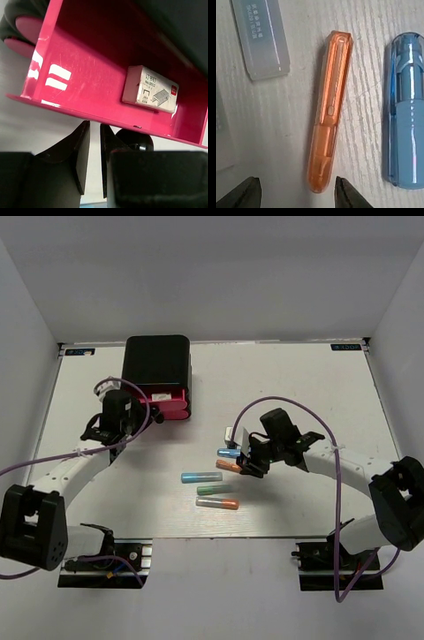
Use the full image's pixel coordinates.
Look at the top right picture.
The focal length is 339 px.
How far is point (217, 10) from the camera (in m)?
0.185
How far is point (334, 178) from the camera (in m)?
0.197
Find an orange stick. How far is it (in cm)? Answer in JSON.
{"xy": [327, 112], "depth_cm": 16.9}
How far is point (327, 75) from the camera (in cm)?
16.8
